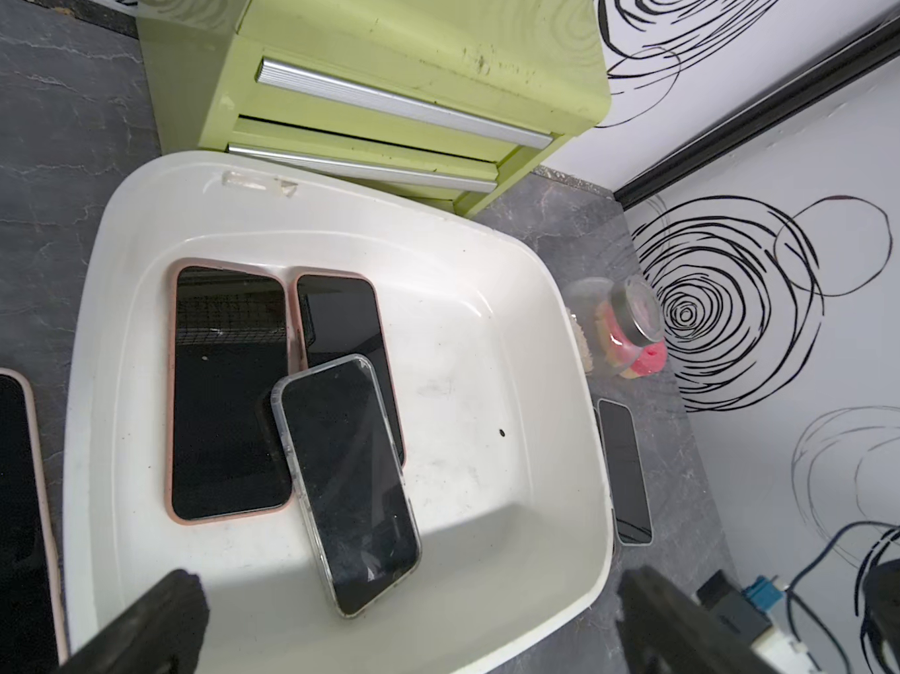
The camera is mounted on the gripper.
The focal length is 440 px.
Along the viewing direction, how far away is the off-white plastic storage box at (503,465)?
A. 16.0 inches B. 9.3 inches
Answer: A.
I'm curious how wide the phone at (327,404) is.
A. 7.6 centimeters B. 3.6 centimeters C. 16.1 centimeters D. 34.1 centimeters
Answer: A.
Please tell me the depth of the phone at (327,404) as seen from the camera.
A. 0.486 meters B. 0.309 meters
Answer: B.
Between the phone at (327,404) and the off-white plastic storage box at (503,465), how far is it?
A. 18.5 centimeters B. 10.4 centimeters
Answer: A.
